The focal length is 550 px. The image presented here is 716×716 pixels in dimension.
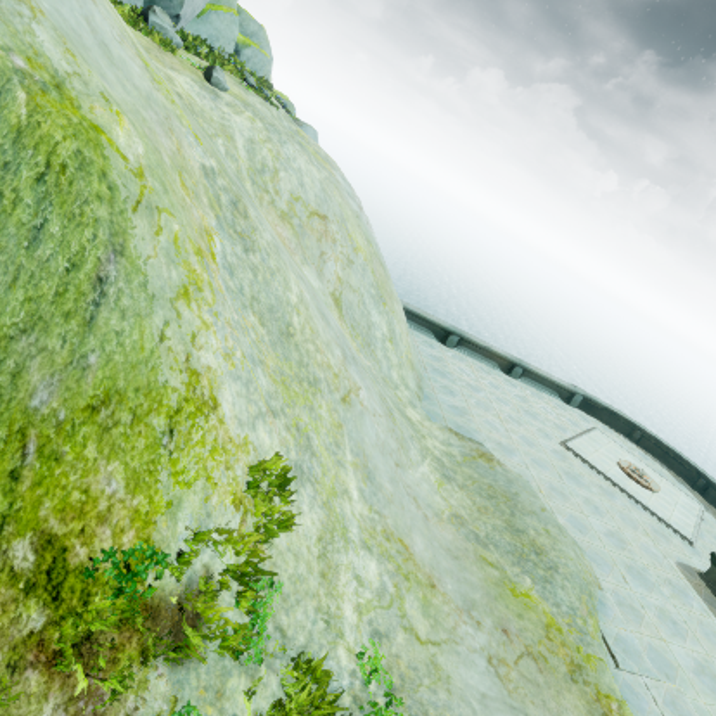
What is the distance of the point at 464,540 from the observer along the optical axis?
10.8 m

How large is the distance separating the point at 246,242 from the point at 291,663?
5.68 meters

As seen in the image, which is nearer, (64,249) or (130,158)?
(64,249)

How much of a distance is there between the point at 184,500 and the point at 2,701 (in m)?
1.95

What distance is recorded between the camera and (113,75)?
6559 millimetres

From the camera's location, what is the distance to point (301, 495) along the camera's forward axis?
7.39 metres

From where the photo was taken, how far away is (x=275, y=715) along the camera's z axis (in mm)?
5663

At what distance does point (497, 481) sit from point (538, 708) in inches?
266

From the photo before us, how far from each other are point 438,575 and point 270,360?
181 inches

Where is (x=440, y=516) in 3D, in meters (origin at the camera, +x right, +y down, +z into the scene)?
(1.72, 3.21, 11.05)

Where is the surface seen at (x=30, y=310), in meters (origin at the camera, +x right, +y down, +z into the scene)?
(-2.60, -0.38, 4.80)

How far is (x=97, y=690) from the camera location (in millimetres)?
4833

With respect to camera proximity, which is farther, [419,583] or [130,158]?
[419,583]

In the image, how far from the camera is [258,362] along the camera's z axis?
740 cm

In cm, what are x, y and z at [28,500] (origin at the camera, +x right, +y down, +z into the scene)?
(-260, 115, 477)

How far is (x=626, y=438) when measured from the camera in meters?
26.8

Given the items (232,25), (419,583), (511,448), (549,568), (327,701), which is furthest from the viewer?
(232,25)

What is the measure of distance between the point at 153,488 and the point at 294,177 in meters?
10.8

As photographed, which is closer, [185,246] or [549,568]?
[185,246]

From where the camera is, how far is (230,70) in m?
17.5

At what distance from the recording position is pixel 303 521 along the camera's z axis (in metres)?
7.28

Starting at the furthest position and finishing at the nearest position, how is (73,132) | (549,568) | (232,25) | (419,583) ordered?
(232,25)
(549,568)
(419,583)
(73,132)

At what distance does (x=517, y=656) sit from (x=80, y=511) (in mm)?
7007
